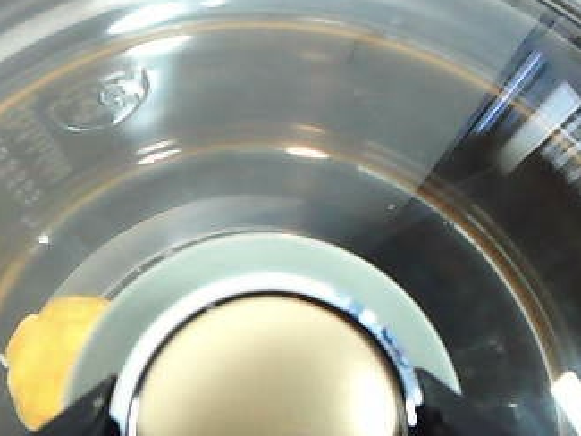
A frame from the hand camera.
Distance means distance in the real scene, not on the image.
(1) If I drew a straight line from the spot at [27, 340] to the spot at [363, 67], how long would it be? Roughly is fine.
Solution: 11 cm
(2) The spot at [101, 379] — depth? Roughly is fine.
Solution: It's roughly 13 cm from the lens.
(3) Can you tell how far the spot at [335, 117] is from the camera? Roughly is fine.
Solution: About 21 cm.
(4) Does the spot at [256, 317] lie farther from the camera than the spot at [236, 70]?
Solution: No.
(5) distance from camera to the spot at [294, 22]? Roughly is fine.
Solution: Roughly 20 cm from the viewpoint.
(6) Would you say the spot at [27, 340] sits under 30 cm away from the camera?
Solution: Yes.
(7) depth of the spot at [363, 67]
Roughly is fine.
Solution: About 20 cm from the camera.
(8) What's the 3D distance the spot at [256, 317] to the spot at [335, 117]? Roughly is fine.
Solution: My estimate is 10 cm.
